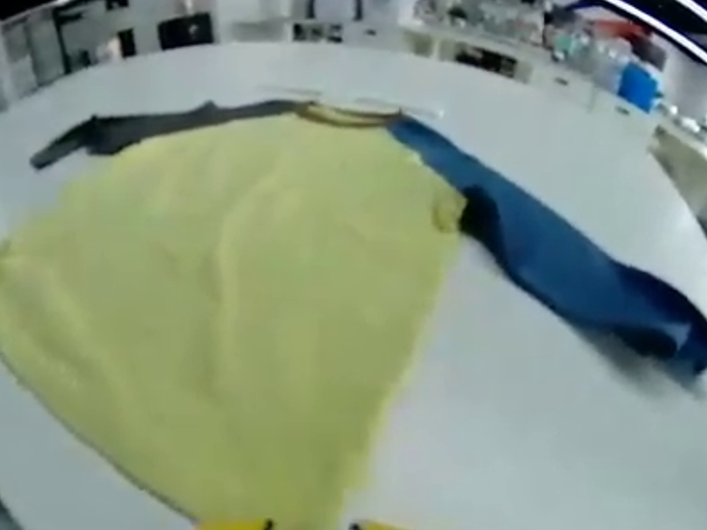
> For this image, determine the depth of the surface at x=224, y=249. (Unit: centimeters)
about 23.5 cm
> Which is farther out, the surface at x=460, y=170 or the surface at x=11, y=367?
the surface at x=460, y=170
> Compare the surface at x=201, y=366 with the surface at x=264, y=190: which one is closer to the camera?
the surface at x=201, y=366
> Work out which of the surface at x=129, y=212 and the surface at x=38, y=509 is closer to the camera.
the surface at x=38, y=509
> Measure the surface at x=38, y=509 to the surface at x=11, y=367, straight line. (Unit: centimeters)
about 10.1 cm
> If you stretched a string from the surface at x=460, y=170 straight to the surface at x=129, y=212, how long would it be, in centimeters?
about 29.9 cm
